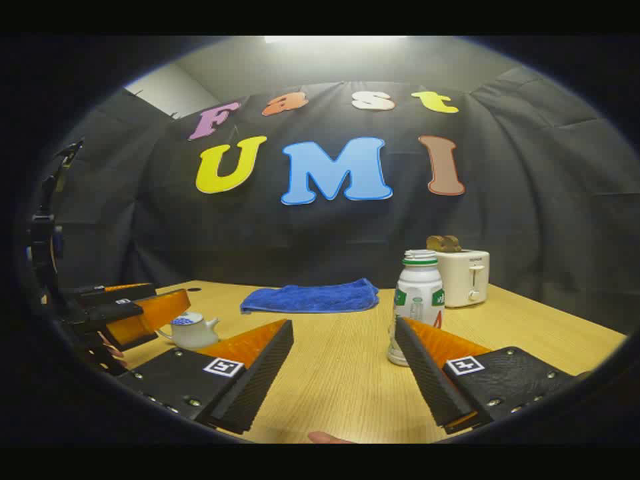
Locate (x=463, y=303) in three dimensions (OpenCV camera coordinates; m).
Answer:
(0.345, 0.164, 0.366)

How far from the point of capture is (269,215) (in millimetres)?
697

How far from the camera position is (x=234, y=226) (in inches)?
28.51

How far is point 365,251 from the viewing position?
64.1cm

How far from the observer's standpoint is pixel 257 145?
70.7 cm

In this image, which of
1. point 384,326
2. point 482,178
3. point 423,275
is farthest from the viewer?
point 482,178

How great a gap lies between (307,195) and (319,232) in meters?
0.147

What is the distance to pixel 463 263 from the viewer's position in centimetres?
37.4

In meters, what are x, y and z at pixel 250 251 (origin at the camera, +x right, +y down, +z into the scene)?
(-0.257, 0.042, 0.713)

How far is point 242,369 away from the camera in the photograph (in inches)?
2.58

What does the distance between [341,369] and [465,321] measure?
0.283 m

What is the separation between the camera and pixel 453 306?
0.371m

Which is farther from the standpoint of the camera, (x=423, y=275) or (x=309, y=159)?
(x=309, y=159)

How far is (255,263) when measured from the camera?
71.0 centimetres

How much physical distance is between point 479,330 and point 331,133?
80.2 cm

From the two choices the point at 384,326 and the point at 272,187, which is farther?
the point at 272,187

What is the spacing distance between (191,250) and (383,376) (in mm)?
809

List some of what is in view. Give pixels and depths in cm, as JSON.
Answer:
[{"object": "light bottle", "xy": [418, 301], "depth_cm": 19.3}]
